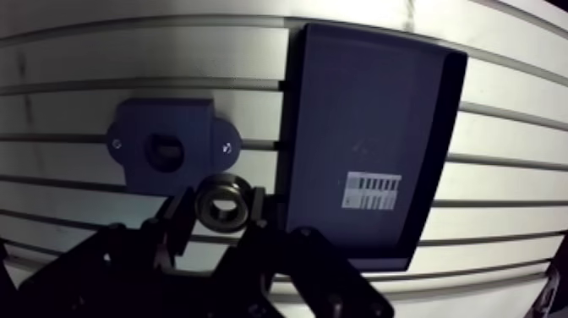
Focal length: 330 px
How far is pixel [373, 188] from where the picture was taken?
0.278 m.
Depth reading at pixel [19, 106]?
0.240 m.
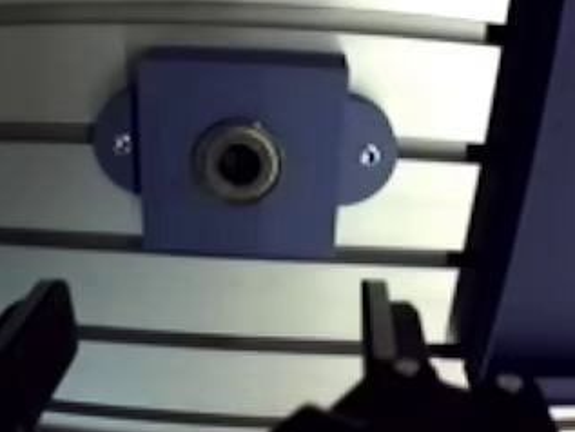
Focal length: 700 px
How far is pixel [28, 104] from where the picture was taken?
0.269 m.
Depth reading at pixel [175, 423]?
0.346 m.
